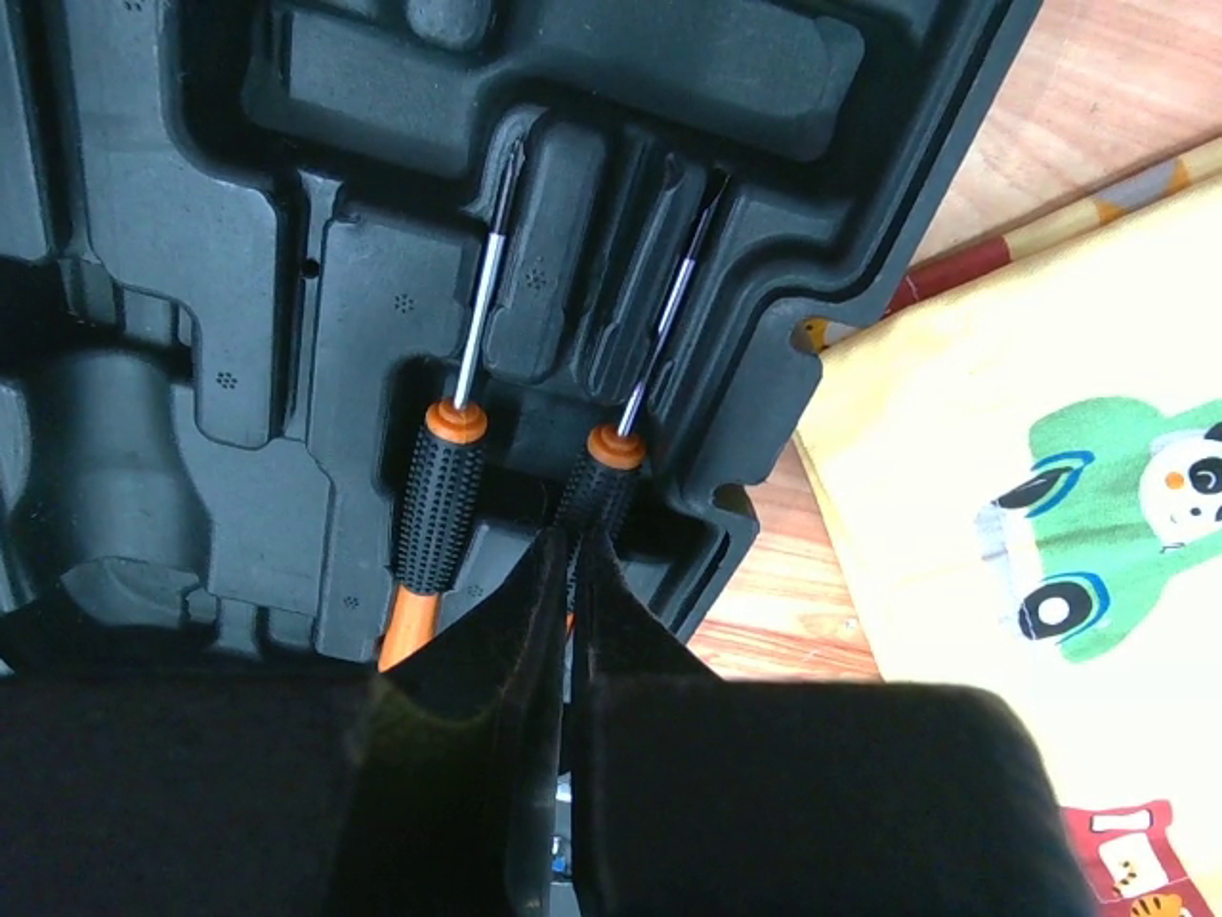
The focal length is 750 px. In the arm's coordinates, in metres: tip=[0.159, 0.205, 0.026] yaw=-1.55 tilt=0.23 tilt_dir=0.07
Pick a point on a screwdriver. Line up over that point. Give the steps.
Screwdriver: pixel (604, 476)
Spot straight below the gripper: (574, 536)
Offset right in the image ≈ 0.006 m
Offset up in the image ≈ 0.021 m
Image right, in the arm's axes = (cos(yaw), sin(yaw)) = (cos(-1.55), sin(-1.55)) = (0.021, -1.000)
Image up, in the arm's axes = (-sin(yaw), cos(yaw)) = (1.000, 0.021)
Move = offset right × image right + offset up × image up = 0.006 × (0.021, -1.000) + 0.021 × (1.000, 0.021) = (0.021, -0.006) m
Goal = tip + move = (0.159, 0.205) + (0.021, -0.006) = (0.180, 0.199) m
Distance to move = √(0.021² + (-0.006)²) = 0.022 m
Already lined up (within 0.02 m)? 0.022 ≥ 0.02, so no
